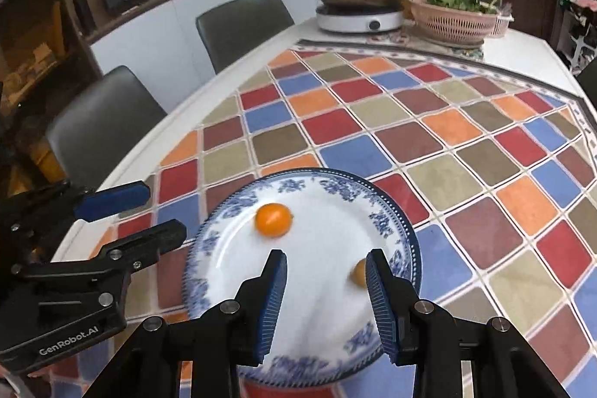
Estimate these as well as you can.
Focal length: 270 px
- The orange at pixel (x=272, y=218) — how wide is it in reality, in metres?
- 0.035 metres
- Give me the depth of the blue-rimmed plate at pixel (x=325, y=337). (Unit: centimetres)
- 18.5 centimetres
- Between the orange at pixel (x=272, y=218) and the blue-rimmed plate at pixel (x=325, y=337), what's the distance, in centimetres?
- 11.4 centimetres
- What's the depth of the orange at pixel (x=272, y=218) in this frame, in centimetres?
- 23.9 centimetres
